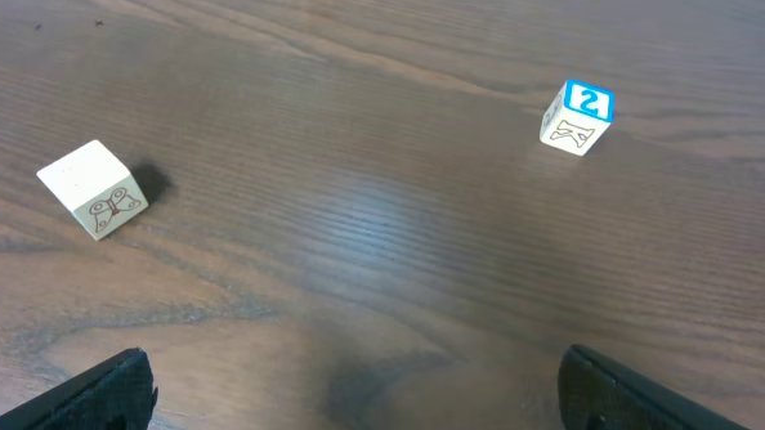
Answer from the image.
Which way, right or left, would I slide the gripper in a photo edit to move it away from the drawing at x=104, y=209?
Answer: Right
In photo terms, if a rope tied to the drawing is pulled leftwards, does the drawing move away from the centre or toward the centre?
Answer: Away from the centre
